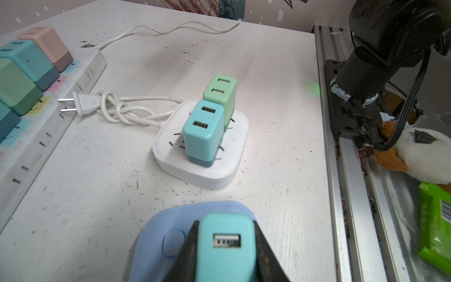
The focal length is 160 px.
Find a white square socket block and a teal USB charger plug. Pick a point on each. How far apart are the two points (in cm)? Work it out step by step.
White square socket block: pixel (213, 177), depth: about 15.4 cm
Teal USB charger plug: pixel (226, 262), depth: about 6.6 cm
Difference in the image plane: about 1.6 cm
Depth difference = 15.4 - 6.6 = 8.8 cm
Total distance = sqrt(difference in the image plane^2 + depth difference^2) = sqrt(1.6^2 + 8.8^2) = 8.9 cm
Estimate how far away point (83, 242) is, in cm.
14.3
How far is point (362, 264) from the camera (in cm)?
14.3
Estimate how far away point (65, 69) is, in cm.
24.3
